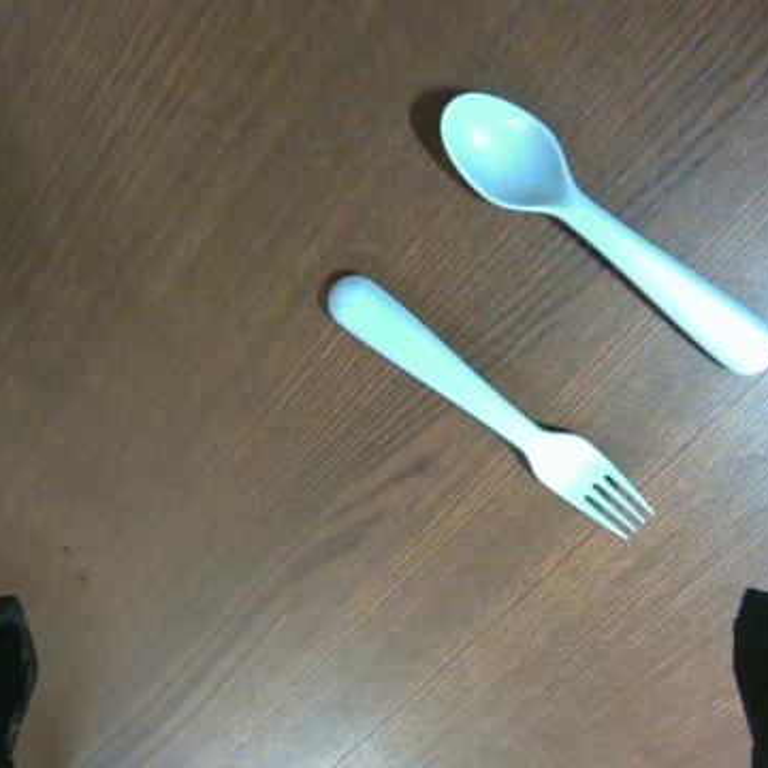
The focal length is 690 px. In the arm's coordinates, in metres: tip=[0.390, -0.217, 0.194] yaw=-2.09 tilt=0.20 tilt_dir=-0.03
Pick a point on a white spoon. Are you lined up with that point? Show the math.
White spoon: at (502, 141)
Spot straight below the gripper: (413, 350)
Offset right in the image ≈ 0.031 m
Offset up in the image ≈ 0.081 m
Image right, in the arm's axes = (cos(yaw), sin(yaw)) = (cos(-2.09), sin(-2.09)) = (-0.496, -0.868)
Image up, in the arm's axes = (-sin(yaw), cos(yaw)) = (0.868, -0.496)
Move = offset right × image right + offset up × image up = 0.031 × (-0.496, -0.868) + 0.081 × (0.868, -0.496) = (0.055, -0.067) m
Target = tip + move = (0.390, -0.217) + (0.055, -0.067) = (0.445, -0.284) m
Distance to move = √(0.055² + (-0.067)²) = 0.087 m
Lined up (within 0.02 m)? 0.087 ≥ 0.02, so no
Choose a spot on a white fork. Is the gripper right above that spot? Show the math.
White fork: at (568, 461)
Spot straight below the gripper: (413, 350)
Offset right in the image ≈ 0.066 m
Offset up in the image ≈ -0.047 m
Image right, in the arm's axes = (cos(yaw), sin(yaw)) = (cos(-2.09), sin(-2.09)) = (-0.496, -0.868)
Image up, in the arm's axes = (-sin(yaw), cos(yaw)) = (0.868, -0.496)
Move = offset right × image right + offset up × image up = 0.066 × (-0.496, -0.868) + (-0.047) × (0.868, -0.496) = (-0.074, -0.034) m
Target = tip + move = (0.390, -0.217) + (-0.074, -0.034) = (0.316, -0.251) m
Distance to move = √((-0.074)² + (-0.034)²) = 0.081 m
Lined up (within 0.02 m)? 0.081 ≥ 0.02, so no
